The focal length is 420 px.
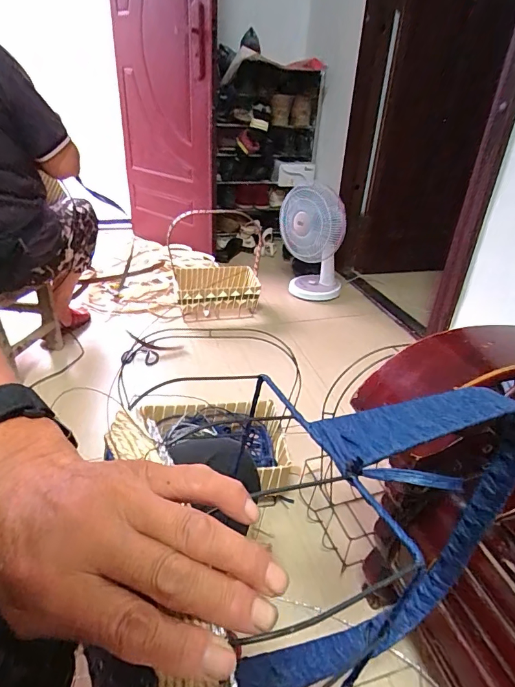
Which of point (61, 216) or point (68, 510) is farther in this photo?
point (61, 216)

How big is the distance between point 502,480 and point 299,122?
2.13 m

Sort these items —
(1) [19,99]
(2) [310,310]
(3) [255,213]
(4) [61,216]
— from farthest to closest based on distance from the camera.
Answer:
(3) [255,213] → (2) [310,310] → (4) [61,216] → (1) [19,99]

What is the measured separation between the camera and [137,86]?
2193 mm

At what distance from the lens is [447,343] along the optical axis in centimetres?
57.0

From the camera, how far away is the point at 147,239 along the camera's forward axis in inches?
97.46

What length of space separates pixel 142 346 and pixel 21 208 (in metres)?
0.60

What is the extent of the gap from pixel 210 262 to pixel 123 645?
2121 millimetres

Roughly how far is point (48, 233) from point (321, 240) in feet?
3.51

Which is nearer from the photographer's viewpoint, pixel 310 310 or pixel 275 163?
pixel 310 310

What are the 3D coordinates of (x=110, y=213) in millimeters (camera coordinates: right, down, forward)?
(-859, -757, 2425)

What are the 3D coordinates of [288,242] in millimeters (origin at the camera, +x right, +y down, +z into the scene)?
(140, -461, 1892)

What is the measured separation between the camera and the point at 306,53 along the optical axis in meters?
1.97

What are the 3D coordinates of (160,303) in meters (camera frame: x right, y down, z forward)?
(-0.431, -0.180, 1.853)

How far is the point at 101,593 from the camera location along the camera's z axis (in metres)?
0.17

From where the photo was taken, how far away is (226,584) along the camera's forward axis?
18.6 centimetres

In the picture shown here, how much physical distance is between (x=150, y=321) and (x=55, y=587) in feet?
5.21

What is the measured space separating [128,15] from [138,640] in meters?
2.62

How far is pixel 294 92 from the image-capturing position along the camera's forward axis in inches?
81.17

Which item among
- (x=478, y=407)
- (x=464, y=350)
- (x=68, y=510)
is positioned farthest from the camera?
(x=464, y=350)

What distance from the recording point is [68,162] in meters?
1.18

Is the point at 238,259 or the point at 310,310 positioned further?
the point at 238,259

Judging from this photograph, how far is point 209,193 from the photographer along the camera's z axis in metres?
2.07
